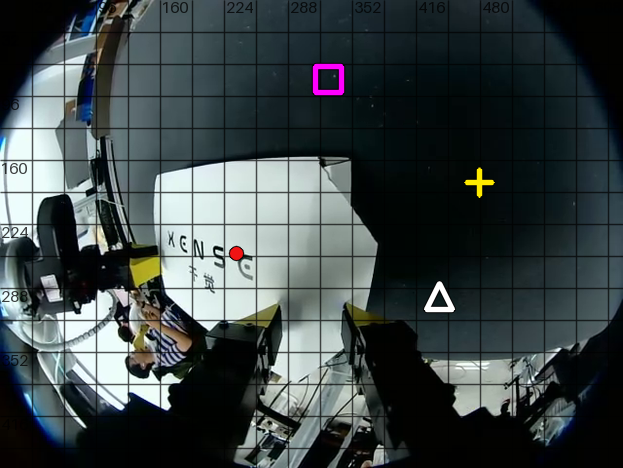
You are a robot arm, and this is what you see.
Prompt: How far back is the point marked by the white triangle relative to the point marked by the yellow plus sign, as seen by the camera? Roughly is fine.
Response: 38 millimeters.

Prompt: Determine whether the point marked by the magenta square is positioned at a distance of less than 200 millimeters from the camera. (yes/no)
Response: Yes.

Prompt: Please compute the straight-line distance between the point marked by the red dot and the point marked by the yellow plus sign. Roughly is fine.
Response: 163 millimeters.

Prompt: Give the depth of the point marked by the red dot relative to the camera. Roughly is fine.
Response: 134 millimeters.

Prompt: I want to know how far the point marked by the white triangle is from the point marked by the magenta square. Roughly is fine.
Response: 170 millimeters.

